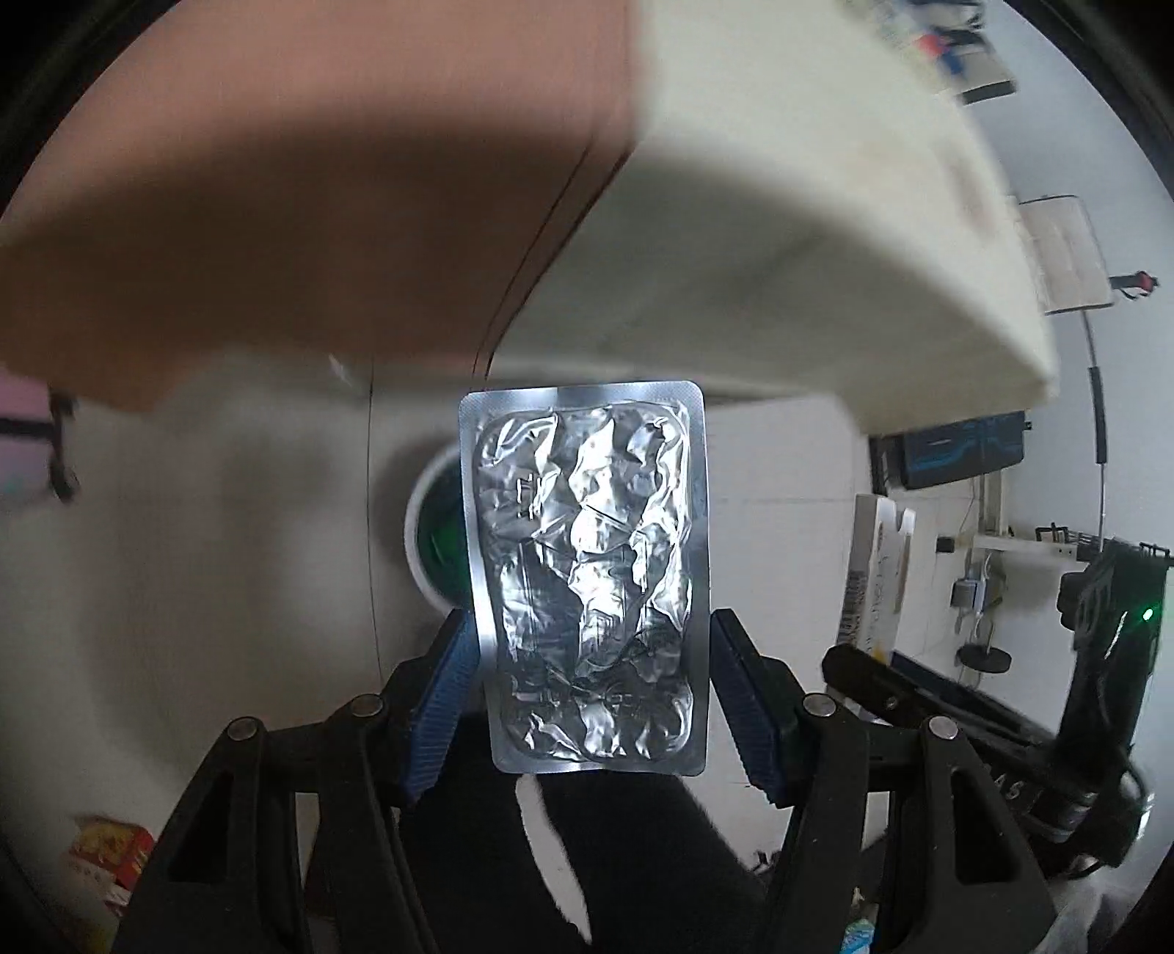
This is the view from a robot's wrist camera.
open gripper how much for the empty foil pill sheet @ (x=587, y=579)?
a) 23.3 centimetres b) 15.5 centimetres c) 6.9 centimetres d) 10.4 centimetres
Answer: c
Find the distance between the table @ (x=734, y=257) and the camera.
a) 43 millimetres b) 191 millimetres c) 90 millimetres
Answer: b
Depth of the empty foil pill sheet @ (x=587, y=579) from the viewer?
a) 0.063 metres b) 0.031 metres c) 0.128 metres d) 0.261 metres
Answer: c
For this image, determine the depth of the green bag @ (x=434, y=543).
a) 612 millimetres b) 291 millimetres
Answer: a
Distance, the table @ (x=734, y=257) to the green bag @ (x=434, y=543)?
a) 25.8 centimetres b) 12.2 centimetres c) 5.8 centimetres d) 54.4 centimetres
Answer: d
